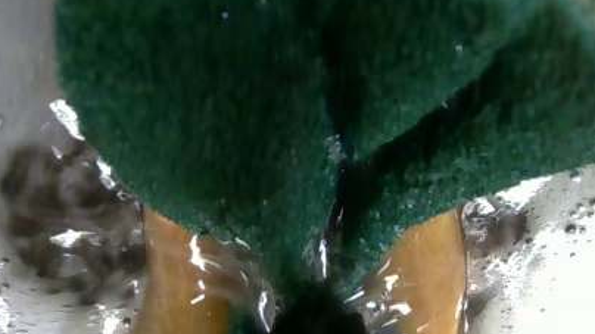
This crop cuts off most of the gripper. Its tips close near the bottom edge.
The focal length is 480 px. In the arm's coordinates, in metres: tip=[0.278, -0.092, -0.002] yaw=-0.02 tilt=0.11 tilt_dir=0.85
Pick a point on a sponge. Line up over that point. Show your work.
Sponge: pixel (338, 108)
Where the gripper would land: (317, 303)
Offset right in the image ≈ 0.003 m
Offset up in the image ≈ 0.044 m
Image right, in the arm's axes = (cos(yaw), sin(yaw)) = (cos(-0.02), sin(-0.02)) = (1.000, -0.020)
Image up, in the arm's axes = (-sin(yaw), cos(yaw)) = (0.020, 1.000)
Move = offset right × image right + offset up × image up = 0.003 × (1.000, -0.020) + 0.044 × (0.020, 1.000) = (0.004, 0.044) m
New position = tip + move = (0.278, -0.092) + (0.004, 0.044) = (0.282, -0.048) m
Length of the move = √(0.004² + 0.044²) = 0.044 m
Lined up before the move (within 0.02 m)? 0.044 ≥ 0.02, so no
